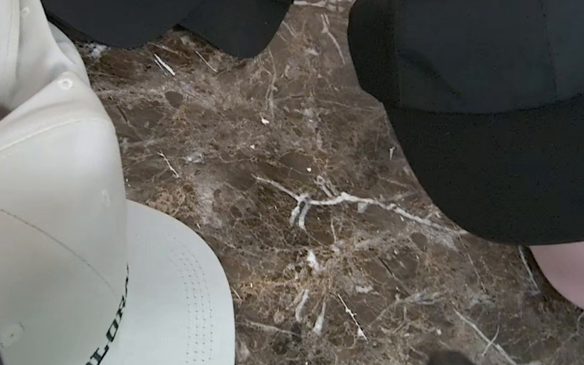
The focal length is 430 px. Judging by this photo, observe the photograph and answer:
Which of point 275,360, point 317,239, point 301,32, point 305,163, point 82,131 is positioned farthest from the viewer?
point 301,32

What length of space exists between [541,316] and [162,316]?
34.7 cm

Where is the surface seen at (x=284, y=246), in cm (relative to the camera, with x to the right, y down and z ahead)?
(-1.0, 4.6, 35.5)

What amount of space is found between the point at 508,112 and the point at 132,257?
254mm

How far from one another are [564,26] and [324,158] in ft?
0.654

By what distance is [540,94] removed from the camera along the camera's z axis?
11.33 inches

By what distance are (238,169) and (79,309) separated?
0.645ft

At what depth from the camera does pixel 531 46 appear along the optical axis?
10.89 inches

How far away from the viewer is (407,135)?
308 mm

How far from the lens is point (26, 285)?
6.50 inches

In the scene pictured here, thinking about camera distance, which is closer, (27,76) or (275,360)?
(27,76)

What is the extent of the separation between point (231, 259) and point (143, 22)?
196 mm

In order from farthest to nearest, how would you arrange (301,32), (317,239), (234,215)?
(301,32), (317,239), (234,215)

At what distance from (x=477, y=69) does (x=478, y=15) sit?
0.031 metres

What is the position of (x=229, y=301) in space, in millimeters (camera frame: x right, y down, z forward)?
(-45, 75, 303)

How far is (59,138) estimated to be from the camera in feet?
0.632

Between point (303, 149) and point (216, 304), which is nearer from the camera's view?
point (216, 304)

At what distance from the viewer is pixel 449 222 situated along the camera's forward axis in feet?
1.474

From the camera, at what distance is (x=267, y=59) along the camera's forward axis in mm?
435

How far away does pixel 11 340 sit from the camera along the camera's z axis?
6.39 inches

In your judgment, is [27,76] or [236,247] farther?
[236,247]

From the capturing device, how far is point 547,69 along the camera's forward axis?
0.282 meters

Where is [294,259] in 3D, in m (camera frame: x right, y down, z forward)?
(-0.002, 0.055, 0.354)
